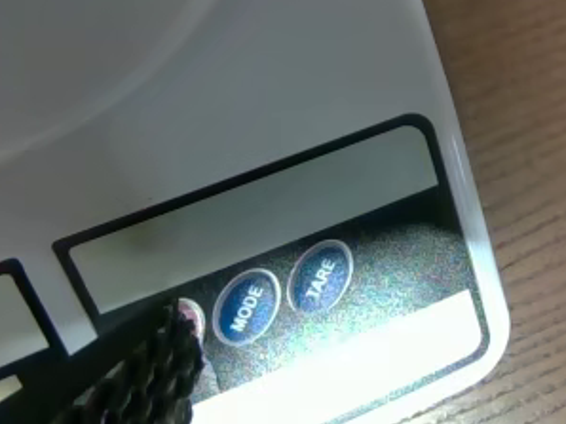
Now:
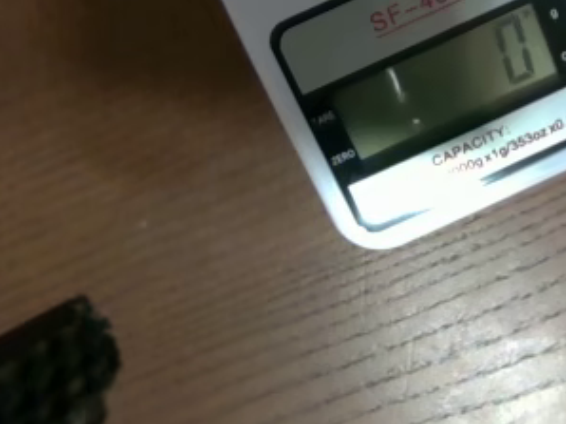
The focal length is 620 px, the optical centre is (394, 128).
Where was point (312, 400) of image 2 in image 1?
out of view
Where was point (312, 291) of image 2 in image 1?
out of view
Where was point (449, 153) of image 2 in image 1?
out of view
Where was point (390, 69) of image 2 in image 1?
out of view
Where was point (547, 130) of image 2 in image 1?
out of view
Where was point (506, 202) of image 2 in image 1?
out of view
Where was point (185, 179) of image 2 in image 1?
out of view
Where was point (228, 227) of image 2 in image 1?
out of view
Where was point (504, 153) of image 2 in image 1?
out of view
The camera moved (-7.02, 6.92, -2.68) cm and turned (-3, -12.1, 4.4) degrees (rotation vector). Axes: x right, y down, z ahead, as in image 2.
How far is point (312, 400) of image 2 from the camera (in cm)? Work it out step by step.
In image 1: out of view, so can't triangulate
Estimated depth: about 17.4 cm
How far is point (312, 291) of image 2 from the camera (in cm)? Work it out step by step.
In image 1: out of view, so can't triangulate
Estimated depth: about 17.0 cm
